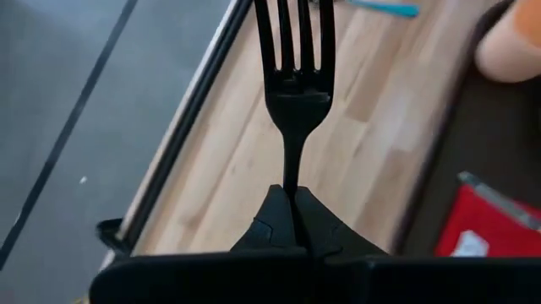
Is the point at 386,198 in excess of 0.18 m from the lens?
yes

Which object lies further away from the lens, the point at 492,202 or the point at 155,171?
the point at 155,171

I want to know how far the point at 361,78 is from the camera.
0.440 m

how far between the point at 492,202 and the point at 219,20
1.564 m

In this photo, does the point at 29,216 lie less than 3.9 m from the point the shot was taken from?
yes

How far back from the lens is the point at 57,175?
1.581 m

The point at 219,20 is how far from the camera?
1.548 m

